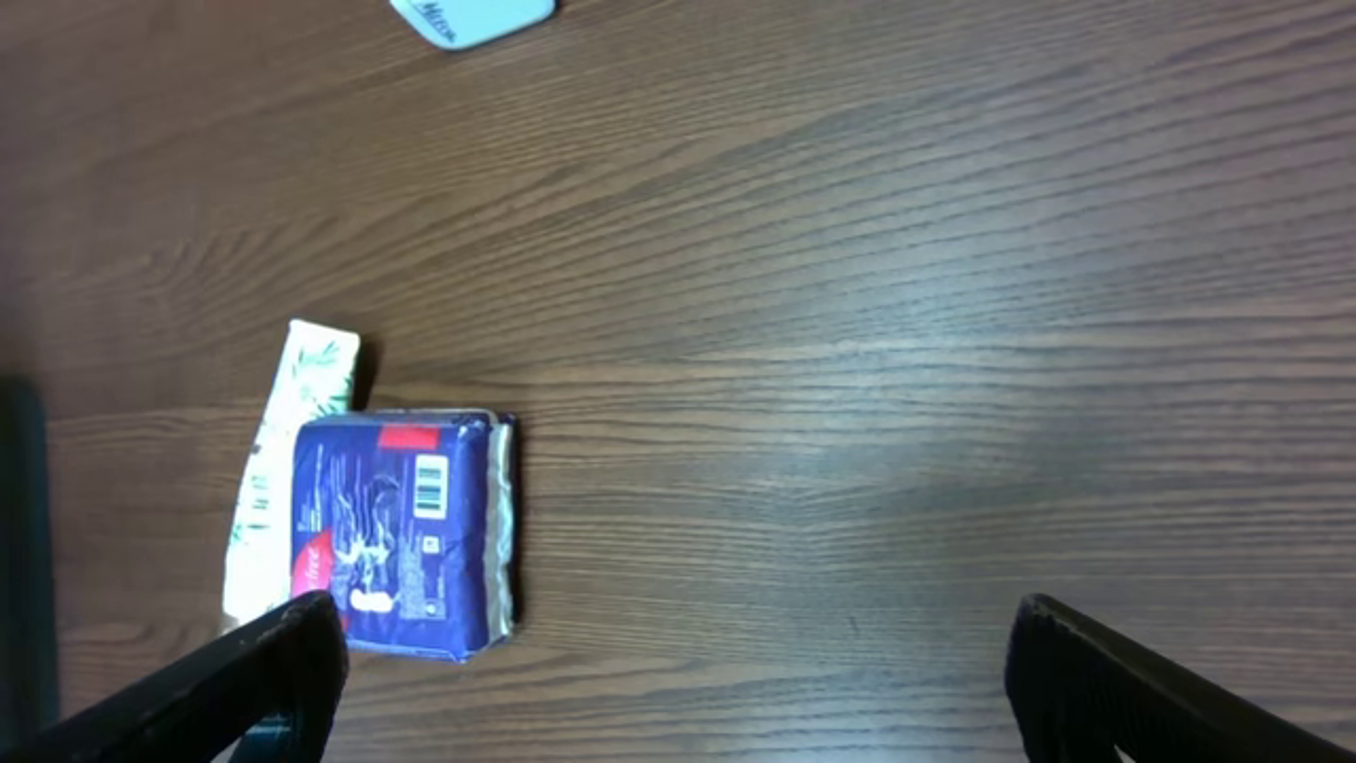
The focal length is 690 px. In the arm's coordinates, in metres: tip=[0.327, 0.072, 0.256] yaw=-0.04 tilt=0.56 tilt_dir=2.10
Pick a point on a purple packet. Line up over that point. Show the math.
Purple packet: pixel (403, 480)
Where the gripper would land: (843, 466)
Error right in the image ≈ -0.228 m
Error up in the image ≈ -0.011 m
Image right, in the arm's axes = (cos(yaw), sin(yaw)) = (cos(-0.04), sin(-0.04)) = (0.999, -0.040)
Image up, in the arm's axes = (-sin(yaw), cos(yaw)) = (0.040, 0.999)
Move = error right * image right + error up * image up = -0.228 * (0.999, -0.040) + (-0.011) * (0.040, 0.999) = (-0.228, -0.002) m
New position = tip + move = (0.327, 0.072) + (-0.228, -0.002) = (0.099, 0.070) m
Distance to move = sqrt((-0.228)^2 + (-0.002)^2) = 0.228 m
Lined up to begin with (within 0.02 m)? 0.228 >= 0.02, so no
